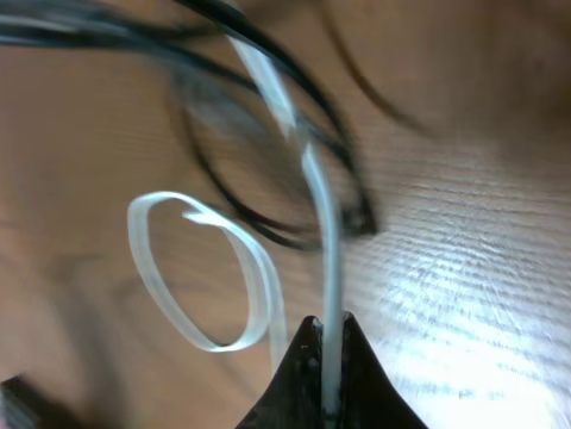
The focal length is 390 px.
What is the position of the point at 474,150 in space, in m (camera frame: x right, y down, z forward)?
(0.077, -0.026, 0.150)

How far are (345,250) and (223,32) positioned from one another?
138 mm

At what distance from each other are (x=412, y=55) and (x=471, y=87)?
29 mm

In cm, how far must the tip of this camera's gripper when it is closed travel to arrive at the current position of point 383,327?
10.4

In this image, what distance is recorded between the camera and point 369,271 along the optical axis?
18.7cm

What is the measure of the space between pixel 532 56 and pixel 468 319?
10.9cm

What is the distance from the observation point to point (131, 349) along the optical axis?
33.3cm

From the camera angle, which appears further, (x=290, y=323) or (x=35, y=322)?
(x=35, y=322)

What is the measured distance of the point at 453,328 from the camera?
0.546 ft

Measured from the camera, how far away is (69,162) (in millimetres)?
341

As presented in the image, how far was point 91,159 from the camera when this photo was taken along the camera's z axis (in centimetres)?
31.9

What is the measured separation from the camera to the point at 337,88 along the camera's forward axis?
18.2 centimetres

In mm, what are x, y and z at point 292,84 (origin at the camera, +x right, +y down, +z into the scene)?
(4, -66, 196)

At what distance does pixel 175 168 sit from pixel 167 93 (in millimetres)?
48

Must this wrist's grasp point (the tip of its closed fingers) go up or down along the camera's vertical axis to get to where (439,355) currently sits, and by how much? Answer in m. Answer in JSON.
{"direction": "down", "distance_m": 0.031}

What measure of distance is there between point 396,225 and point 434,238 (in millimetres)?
18

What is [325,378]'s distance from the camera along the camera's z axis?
2.59 inches

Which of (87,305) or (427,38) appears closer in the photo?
(427,38)

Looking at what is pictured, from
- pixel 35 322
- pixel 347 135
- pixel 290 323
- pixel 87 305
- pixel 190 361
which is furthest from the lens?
pixel 35 322

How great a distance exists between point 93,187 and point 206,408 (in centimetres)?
19.3

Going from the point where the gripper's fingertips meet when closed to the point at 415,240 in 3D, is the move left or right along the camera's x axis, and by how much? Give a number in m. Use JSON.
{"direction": "right", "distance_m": 0.051}

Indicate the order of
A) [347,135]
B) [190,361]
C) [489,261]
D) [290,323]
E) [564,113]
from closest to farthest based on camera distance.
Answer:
[564,113] < [489,261] < [347,135] < [290,323] < [190,361]

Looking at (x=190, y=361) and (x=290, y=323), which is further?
(x=190, y=361)

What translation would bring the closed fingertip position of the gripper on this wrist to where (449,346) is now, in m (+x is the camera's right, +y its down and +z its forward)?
(0.066, 0.025, 0.075)

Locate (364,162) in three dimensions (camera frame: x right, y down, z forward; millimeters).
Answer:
(38, -24, 180)

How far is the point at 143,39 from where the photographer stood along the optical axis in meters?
0.259

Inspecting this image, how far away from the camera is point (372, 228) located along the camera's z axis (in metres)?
0.183
